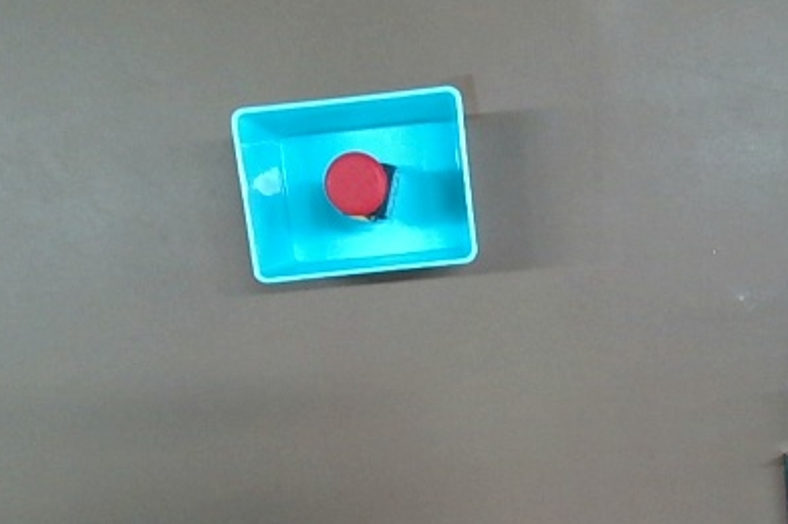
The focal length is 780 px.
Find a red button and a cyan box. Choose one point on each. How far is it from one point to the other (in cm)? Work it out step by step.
Red button: pixel (357, 184), depth ~ 48.1 cm
Cyan box: pixel (258, 192), depth ~ 50.8 cm
Offset in the image plane ~ 6.9 cm
Depth offset = 50.8 - 48.1 = 2.7 cm
Distance = sqrt(offset in the image plane**2 + depth offset**2) = sqrt(6.9**2 + 2.7**2) = 7.4 cm
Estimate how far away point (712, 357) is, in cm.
57.7
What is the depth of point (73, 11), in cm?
53.8
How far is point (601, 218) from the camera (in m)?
0.56
